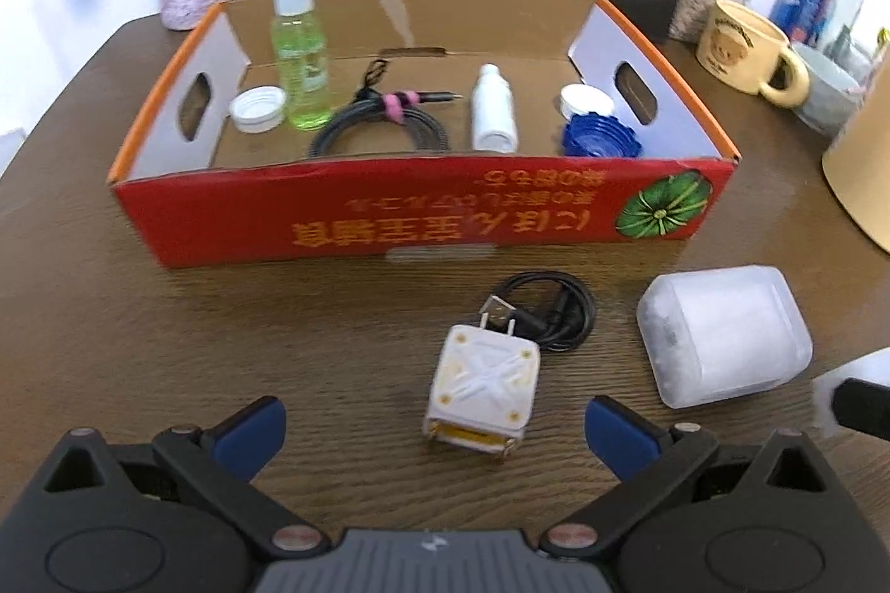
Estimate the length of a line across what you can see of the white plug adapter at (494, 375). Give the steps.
True size ~ 4.0 cm
Endpoints: (438, 362), (536, 386)
Apparent size = sqrt((536 - 438)**2 + (386 - 362)**2) = 101 px
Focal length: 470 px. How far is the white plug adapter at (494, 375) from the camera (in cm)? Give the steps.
Depth = focal length * true size / apparent size = 470 * 4.0 / 101 = 18.6 cm
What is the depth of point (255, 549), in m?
0.058
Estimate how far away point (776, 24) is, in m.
0.490
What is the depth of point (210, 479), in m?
0.072
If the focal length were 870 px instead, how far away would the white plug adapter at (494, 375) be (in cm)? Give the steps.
Depth = focal length * true size / apparent size = 870 * 4.0 / 101 = 34.5 cm
